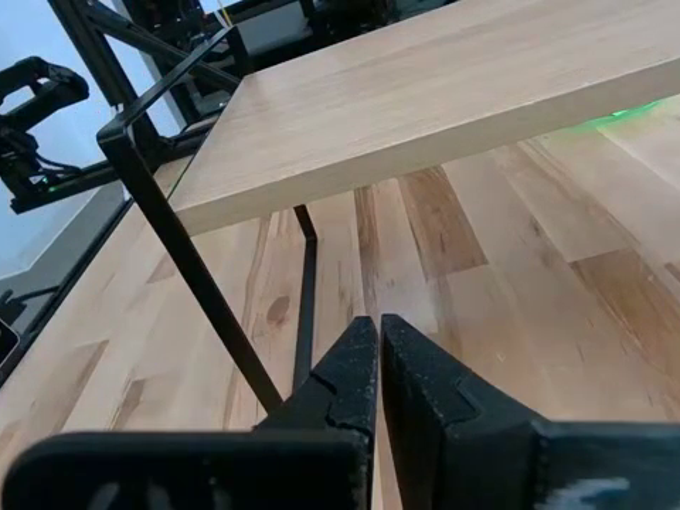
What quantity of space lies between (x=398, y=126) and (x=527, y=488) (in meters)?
0.15

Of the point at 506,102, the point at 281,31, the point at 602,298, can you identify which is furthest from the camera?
the point at 281,31

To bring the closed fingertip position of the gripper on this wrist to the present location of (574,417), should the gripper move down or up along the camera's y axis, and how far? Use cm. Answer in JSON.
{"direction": "down", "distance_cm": 5.7}

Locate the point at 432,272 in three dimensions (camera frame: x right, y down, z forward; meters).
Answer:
(0.065, 0.012, 0.328)

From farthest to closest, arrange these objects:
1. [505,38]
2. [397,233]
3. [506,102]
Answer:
[397,233] > [505,38] > [506,102]

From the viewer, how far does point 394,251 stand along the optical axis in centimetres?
36.1

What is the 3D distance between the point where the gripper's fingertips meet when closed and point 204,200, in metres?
0.09

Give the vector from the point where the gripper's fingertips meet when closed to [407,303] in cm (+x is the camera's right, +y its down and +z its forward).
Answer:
(3.6, 1.4, 20.1)

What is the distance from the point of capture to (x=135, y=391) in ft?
1.06

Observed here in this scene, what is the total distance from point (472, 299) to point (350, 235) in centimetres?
13.7

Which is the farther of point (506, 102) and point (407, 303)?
point (407, 303)

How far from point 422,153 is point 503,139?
28 millimetres

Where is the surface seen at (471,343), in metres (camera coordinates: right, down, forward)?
(0.076, 0.051, 0.268)

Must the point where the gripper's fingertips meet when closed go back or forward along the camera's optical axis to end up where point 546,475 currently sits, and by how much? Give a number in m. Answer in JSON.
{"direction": "back", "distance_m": 0.072}

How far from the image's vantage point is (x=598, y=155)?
37.9cm

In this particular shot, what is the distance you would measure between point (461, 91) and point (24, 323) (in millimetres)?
476

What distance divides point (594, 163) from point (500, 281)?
0.501 ft

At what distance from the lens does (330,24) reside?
25.71 inches

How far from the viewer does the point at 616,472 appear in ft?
0.12

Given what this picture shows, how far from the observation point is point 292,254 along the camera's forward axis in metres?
0.40

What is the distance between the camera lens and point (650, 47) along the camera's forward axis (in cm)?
15.6

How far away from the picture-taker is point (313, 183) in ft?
0.55

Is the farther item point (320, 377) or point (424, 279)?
point (424, 279)

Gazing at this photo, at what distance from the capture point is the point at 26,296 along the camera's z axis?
0.50 m

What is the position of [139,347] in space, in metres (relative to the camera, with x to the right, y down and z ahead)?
(-0.160, 0.074, 0.364)

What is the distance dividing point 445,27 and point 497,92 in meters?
0.13

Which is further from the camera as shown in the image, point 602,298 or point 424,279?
point 424,279
